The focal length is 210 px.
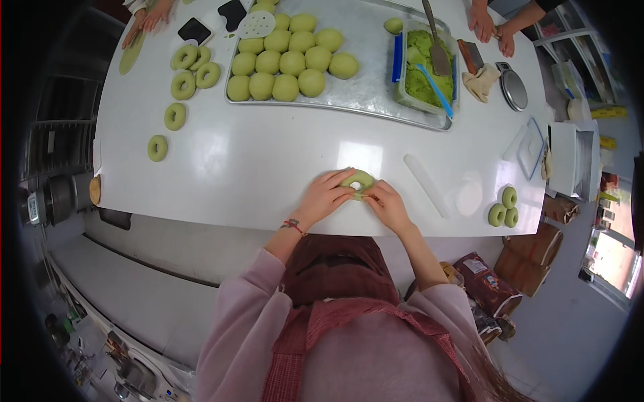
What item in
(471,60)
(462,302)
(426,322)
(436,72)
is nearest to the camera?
(426,322)

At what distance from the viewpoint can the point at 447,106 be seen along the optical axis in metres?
0.384

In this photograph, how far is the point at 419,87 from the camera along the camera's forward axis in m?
0.405

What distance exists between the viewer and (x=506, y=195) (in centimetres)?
53.4

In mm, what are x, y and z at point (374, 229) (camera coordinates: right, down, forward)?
(106, 66, 529)

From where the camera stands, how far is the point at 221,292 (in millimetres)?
284

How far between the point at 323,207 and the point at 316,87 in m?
0.274

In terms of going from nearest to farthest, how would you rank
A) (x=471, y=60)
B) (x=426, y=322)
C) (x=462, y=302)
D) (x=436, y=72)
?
(x=426, y=322) → (x=462, y=302) → (x=436, y=72) → (x=471, y=60)

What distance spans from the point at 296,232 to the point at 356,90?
36.4 centimetres

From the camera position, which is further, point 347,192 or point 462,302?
point 347,192

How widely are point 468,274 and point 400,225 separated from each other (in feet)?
4.353

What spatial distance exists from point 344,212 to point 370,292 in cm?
20.3

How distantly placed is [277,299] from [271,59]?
0.509m

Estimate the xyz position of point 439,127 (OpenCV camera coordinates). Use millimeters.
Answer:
(281, -203, 471)

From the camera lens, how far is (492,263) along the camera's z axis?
156.3 centimetres

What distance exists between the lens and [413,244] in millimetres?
403

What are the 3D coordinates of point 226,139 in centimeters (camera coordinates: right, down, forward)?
(-26.9, -16.1, 45.2)

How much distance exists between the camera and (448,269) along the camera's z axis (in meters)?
1.374

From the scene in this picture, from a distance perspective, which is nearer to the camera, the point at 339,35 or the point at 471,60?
the point at 339,35

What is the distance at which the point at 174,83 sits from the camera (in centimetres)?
35.9

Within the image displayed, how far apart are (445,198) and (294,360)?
0.524 m

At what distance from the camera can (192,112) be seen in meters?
0.419
